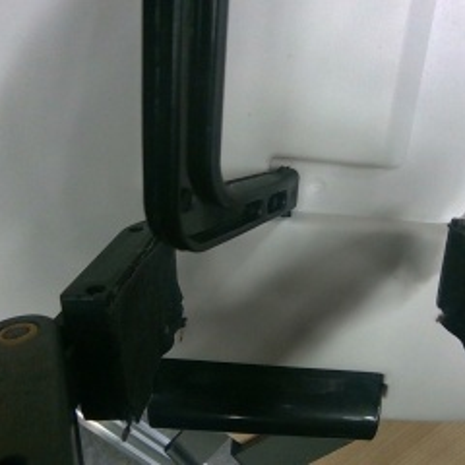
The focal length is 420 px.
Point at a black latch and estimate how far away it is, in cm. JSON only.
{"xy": [264, 398], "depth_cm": 12.4}
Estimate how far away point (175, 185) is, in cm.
6.5
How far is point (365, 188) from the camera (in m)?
0.112
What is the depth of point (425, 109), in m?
0.106
